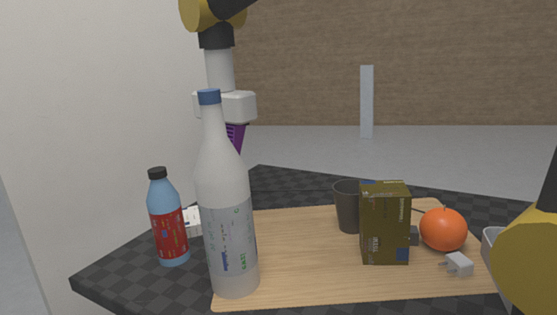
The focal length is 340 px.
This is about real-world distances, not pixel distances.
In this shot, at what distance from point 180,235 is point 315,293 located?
245 mm

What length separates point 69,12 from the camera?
633 millimetres

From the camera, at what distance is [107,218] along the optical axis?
0.742 m

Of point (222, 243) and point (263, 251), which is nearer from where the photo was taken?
point (222, 243)

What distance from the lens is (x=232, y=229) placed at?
468mm

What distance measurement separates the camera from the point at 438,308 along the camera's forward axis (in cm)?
45.8

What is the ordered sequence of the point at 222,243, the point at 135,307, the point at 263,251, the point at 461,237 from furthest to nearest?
the point at 263,251 > the point at 461,237 > the point at 135,307 > the point at 222,243

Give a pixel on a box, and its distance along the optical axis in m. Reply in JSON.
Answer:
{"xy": [384, 222], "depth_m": 0.524}

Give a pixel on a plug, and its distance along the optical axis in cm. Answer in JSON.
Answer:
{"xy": [458, 264], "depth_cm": 50.4}

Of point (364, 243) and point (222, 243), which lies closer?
point (222, 243)

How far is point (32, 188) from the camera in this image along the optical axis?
61.2 centimetres

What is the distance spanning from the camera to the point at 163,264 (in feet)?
1.949

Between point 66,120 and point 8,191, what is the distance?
155 millimetres

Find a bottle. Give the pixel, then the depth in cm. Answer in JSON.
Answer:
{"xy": [167, 219], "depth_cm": 56.4}

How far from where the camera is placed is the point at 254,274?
1.681 feet

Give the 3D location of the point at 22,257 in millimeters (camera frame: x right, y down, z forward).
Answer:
(-1435, 562, 1926)

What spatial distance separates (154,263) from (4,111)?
35.2 cm

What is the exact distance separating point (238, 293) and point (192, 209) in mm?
278

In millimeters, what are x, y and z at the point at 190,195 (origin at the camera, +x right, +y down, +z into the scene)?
(-244, 106, 947)

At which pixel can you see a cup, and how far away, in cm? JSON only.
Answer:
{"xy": [347, 205], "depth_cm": 61.5}

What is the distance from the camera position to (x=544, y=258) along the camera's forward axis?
243 millimetres
